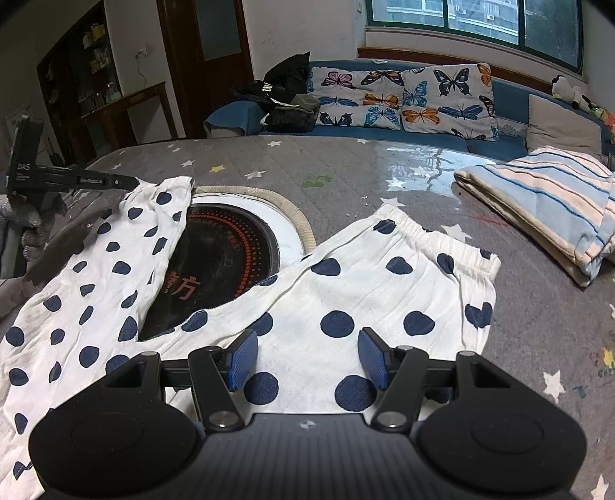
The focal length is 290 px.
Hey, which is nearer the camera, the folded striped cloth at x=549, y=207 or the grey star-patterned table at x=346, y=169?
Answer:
Between the folded striped cloth at x=549, y=207 and the grey star-patterned table at x=346, y=169, the one closer to the camera is the folded striped cloth.
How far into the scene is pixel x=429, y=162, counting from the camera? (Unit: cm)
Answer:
The estimated depth of pixel x=429, y=162 from the camera is 34 cm.
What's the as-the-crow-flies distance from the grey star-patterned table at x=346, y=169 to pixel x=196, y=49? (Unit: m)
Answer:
The distance separating the grey star-patterned table at x=346, y=169 and pixel x=196, y=49 is roughly 2.84 m.
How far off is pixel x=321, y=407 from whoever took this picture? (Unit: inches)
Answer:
Pixel x=321, y=407 has a depth from the camera of 5 in.
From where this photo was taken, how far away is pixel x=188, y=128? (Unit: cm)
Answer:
In camera coordinates, pixel x=188, y=128 has a depth of 246 cm.
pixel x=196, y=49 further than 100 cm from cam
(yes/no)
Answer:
yes
